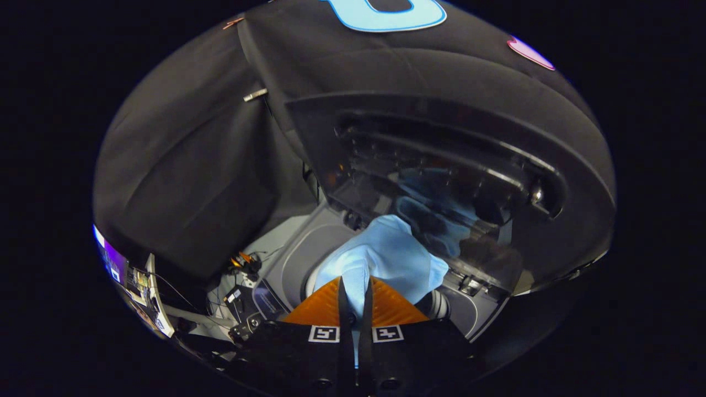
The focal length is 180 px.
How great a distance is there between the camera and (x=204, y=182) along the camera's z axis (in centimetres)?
63.0

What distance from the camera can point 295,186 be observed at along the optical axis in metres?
1.03

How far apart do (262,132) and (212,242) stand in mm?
822

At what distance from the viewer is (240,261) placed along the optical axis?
45.74 inches

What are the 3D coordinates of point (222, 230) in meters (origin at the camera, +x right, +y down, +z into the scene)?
(-0.825, 0.168, 0.867)

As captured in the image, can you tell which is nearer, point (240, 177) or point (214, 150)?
point (214, 150)

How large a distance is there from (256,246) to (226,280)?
0.53 m

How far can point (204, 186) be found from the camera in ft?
2.09

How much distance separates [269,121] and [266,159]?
0.23 metres

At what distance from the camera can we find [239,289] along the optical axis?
737 mm

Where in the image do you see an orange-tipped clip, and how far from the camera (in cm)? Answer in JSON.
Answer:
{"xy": [242, 259], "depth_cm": 116.8}

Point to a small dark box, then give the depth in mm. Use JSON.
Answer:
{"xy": [237, 298], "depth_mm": 717}

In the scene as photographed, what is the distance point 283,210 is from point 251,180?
0.36m

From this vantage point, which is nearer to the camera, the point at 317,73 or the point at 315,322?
the point at 315,322

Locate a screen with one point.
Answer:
[115, 259]

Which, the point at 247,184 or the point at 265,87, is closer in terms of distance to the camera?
the point at 265,87

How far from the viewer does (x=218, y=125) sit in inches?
20.94

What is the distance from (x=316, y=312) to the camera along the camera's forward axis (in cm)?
8.4

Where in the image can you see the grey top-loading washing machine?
(300,251)

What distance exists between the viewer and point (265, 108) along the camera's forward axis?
2.120 ft

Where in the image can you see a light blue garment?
[386, 256]

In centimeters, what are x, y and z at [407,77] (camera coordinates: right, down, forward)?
(12.0, -35.4, 31.3)
